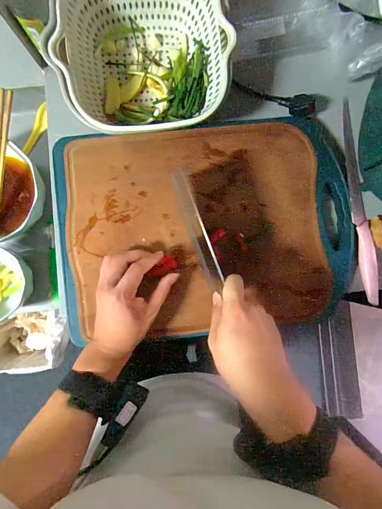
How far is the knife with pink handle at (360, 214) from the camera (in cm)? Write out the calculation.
Endpoints: (344, 98), (374, 306)
Real size ≈ 31.5 cm
Apparent size = √((374 − 344)² + (306 − 98)²) = 210 px
Focal length ≈ 290 px
Distance from the camera = focal length × real size ÷ apparent size = 290 × 31.5 ÷ 210 = 43.5 cm
